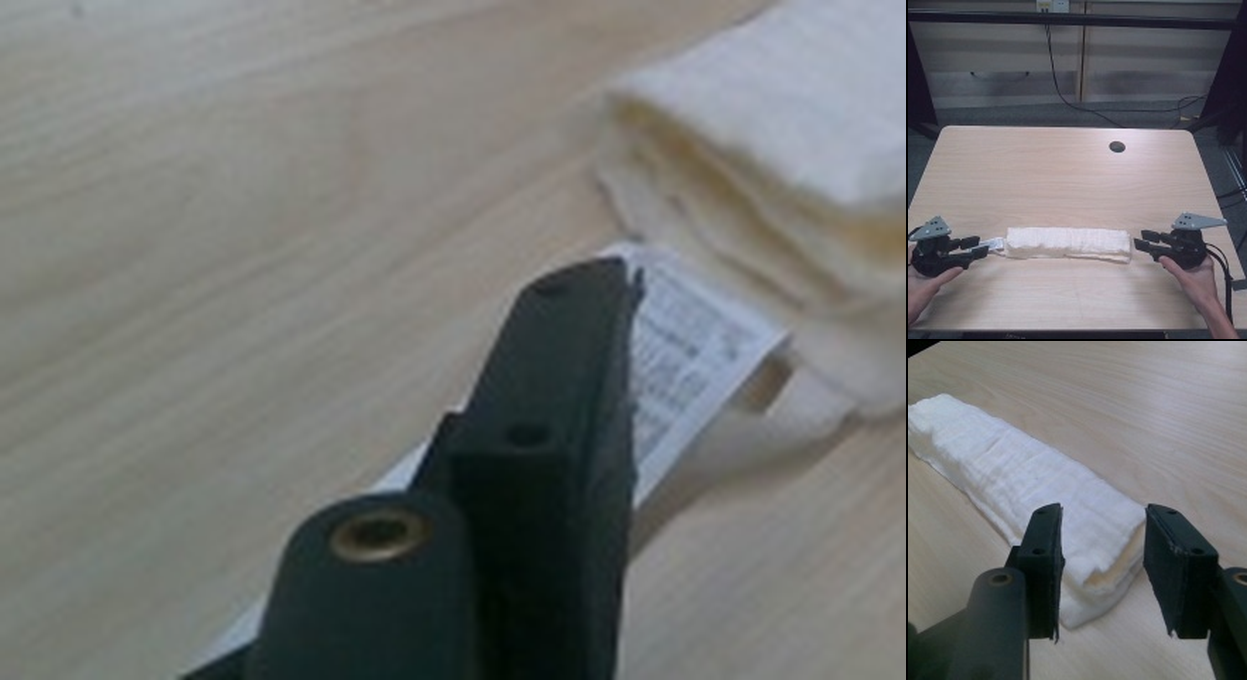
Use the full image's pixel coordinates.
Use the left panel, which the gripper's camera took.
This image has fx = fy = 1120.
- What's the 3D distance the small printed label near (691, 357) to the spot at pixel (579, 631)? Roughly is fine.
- approximately 10 cm
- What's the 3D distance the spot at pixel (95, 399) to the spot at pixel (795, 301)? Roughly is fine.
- approximately 10 cm
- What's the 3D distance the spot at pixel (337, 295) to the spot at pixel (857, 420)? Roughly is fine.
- approximately 8 cm
